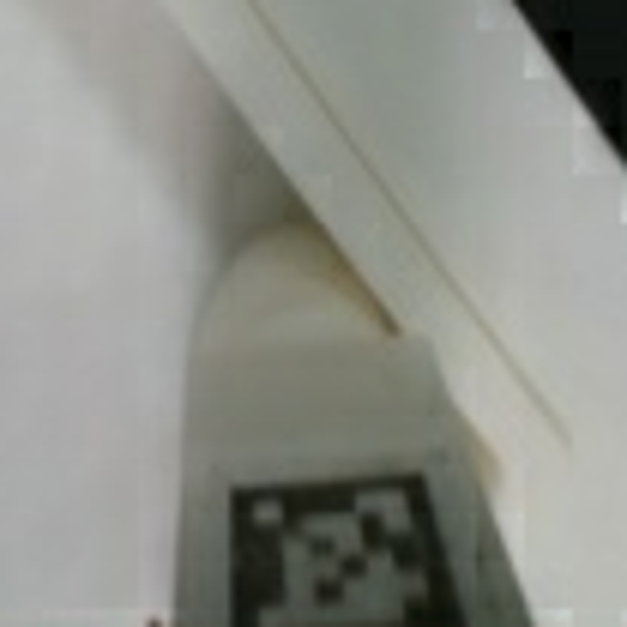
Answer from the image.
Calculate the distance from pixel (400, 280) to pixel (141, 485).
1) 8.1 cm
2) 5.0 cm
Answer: 2) 5.0 cm
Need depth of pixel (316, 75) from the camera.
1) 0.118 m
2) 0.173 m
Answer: 1) 0.118 m
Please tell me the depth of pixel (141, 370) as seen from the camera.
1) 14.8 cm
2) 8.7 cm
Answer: 1) 14.8 cm
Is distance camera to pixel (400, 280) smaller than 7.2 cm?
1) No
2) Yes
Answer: 1) No
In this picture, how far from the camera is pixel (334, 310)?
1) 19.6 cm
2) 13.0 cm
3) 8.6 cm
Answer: 2) 13.0 cm
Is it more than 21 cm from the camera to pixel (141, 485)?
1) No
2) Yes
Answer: 1) No
